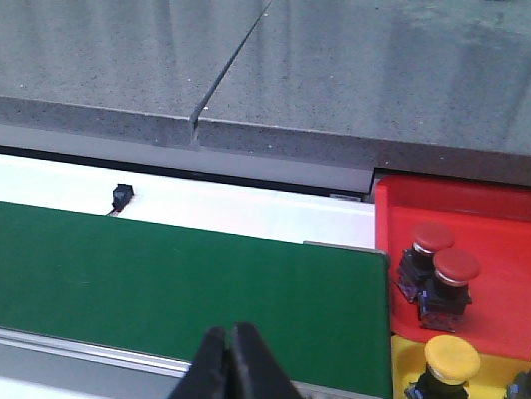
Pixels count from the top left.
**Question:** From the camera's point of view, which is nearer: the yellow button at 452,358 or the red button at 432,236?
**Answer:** the yellow button

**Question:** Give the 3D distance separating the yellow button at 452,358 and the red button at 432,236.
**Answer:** around 13.5 cm

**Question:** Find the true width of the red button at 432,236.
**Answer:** around 3.5 cm

